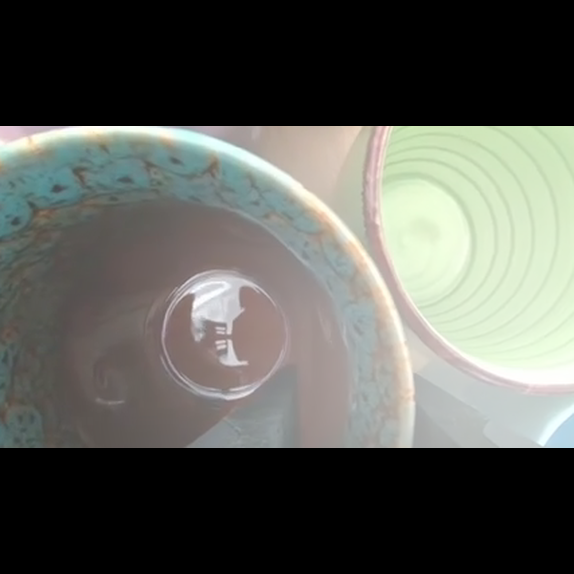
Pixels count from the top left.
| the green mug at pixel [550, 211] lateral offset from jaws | right: 6.8 centimeters |
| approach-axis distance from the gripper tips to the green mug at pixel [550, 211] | 4.6 centimeters |
